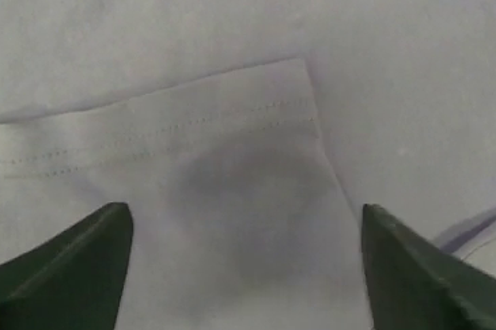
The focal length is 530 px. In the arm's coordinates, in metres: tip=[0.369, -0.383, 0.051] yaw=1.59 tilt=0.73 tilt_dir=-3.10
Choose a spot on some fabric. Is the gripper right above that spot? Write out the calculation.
Fabric: at (245, 304)
Spot straight below the gripper: (250, 185)
Gap right in the image ≈ -0.002 m
Gap up in the image ≈ -0.044 m
Image right, in the arm's axes = (cos(yaw), sin(yaw)) = (cos(1.59), sin(1.59)) = (-0.019, 1.000)
Image up, in the arm's axes = (-sin(yaw), cos(yaw)) = (-1.000, -0.019)
Move = gap right * image right + gap up * image up = -0.002 * (-0.019, 1.000) + (-0.044) * (-1.000, -0.019) = (0.044, -0.001) m
Goal = tip + move = (0.369, -0.383) + (0.044, -0.001) = (0.413, -0.384) m
Distance to move = sqrt(0.044^2 + (-0.001)^2) = 0.044 m
Lined up (within 0.02 m)? 0.044 >= 0.02, so no
